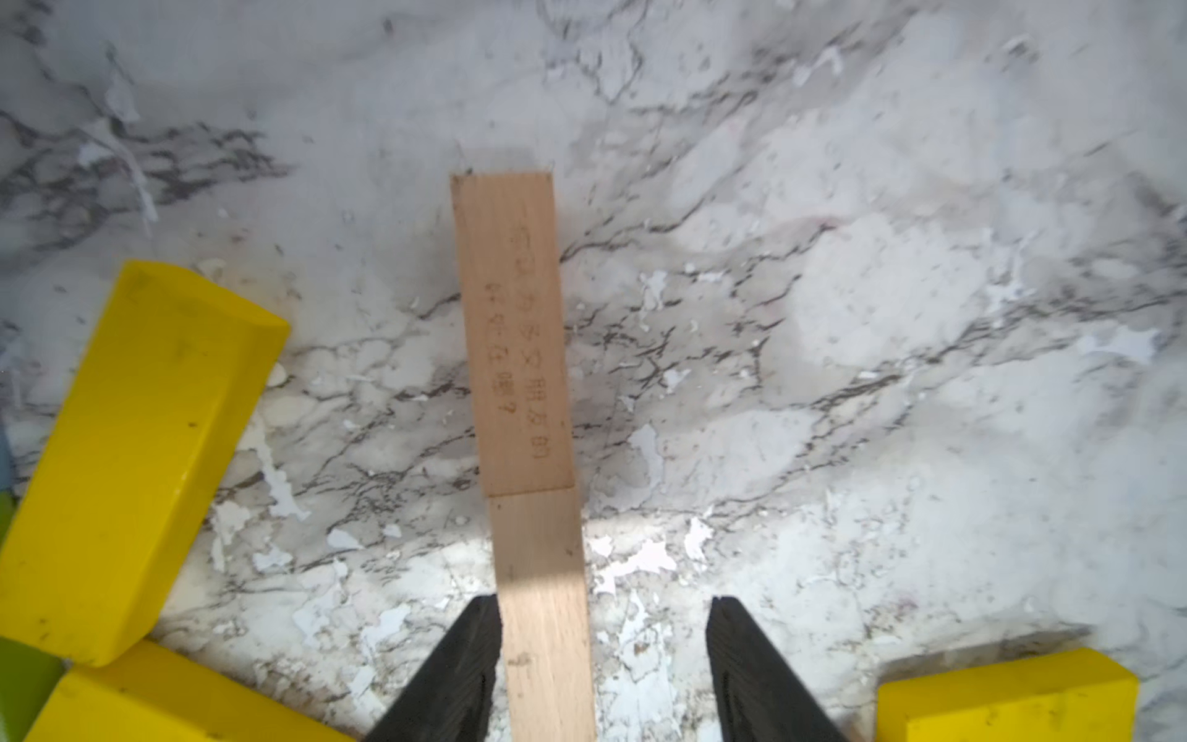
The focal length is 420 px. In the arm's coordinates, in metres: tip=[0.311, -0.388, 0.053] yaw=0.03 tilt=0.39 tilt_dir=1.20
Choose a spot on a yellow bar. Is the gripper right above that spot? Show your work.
Yellow bar: pixel (130, 462)
Going straight down, the gripper lands at: (589, 573)
Offset right in the image ≈ -0.109 m
Offset up in the image ≈ 0.032 m
Image right, in the arm's axes = (cos(yaw), sin(yaw)) = (cos(0.03), sin(0.03)) = (1.000, 0.030)
Image up, in the arm's axes = (-sin(yaw), cos(yaw)) = (-0.030, 1.000)
Move = offset right * image right + offset up * image up = -0.109 * (1.000, 0.030) + 0.032 * (-0.030, 1.000) = (-0.110, 0.029) m
Goal = tip + move = (0.311, -0.388) + (-0.110, 0.029) = (0.201, -0.359) m
Length of the move = sqrt((-0.110)^2 + 0.029^2) = 0.114 m
Lined up (within 0.02 m)? 0.114 >= 0.02, so no
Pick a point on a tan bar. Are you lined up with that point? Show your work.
Tan bar: pixel (545, 611)
Going straight down, the gripper lands at: (589, 573)
Offset right in the image ≈ -0.012 m
Offset up in the image ≈ -0.010 m
Image right, in the arm's axes = (cos(yaw), sin(yaw)) = (cos(0.03), sin(0.03)) = (1.000, 0.030)
Image up, in the arm's axes = (-sin(yaw), cos(yaw)) = (-0.030, 1.000)
Move = offset right * image right + offset up * image up = -0.012 * (1.000, 0.030) + (-0.010) * (-0.030, 1.000) = (-0.012, -0.010) m
Goal = tip + move = (0.311, -0.388) + (-0.012, -0.010) = (0.299, -0.398) m
Length of the move = sqrt((-0.012)^2 + (-0.010)^2) = 0.016 m
Lined up (within 0.02 m)? 0.016 < 0.02, so yes
